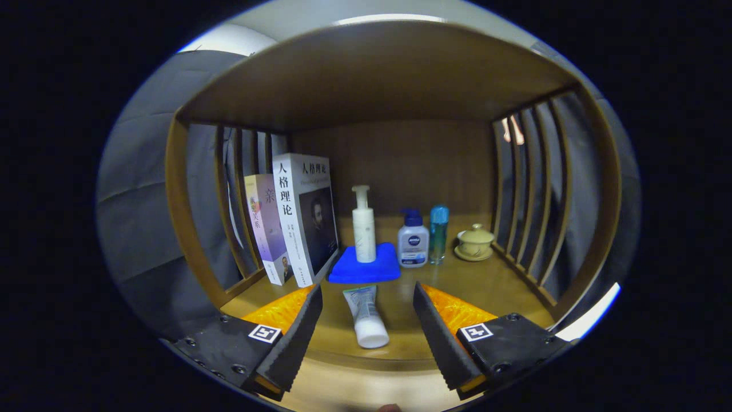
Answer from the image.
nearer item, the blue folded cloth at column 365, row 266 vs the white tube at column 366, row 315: white tube
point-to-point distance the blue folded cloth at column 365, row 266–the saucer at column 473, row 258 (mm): 225
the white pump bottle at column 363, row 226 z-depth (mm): 354
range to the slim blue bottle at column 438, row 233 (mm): 343
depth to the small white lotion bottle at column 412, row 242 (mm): 341
